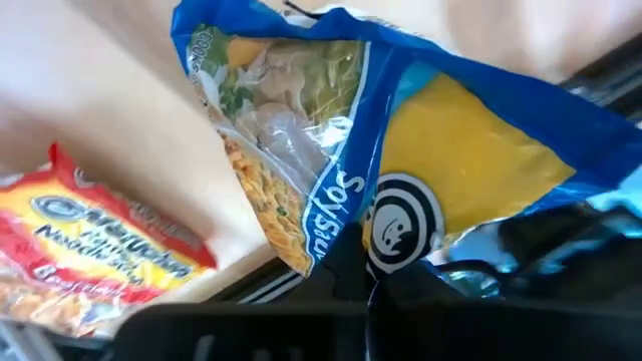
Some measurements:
Given the point at (499, 265) and the point at (276, 62), return the one farther from the camera. The point at (499, 265).
Note to self: check how much farther the point at (35, 294) is from the camera than the point at (154, 23). [inches] 2.2 inches.
Along the viewing direction, how far away is the point at (439, 292) (inches)? 2.4 inches.
What is the distance between the camera and the point at (32, 30) (inches)? 5.0 inches.
What's the camera's distance to the point at (80, 16) (inches)? 5.0 inches.
How much is the distance from the point at (154, 23) to the point at (80, 16) (inches)? 1.0 inches.
Quick check: how far is the point at (35, 294) from the point at (499, 265) (inches)? 11.2 inches.
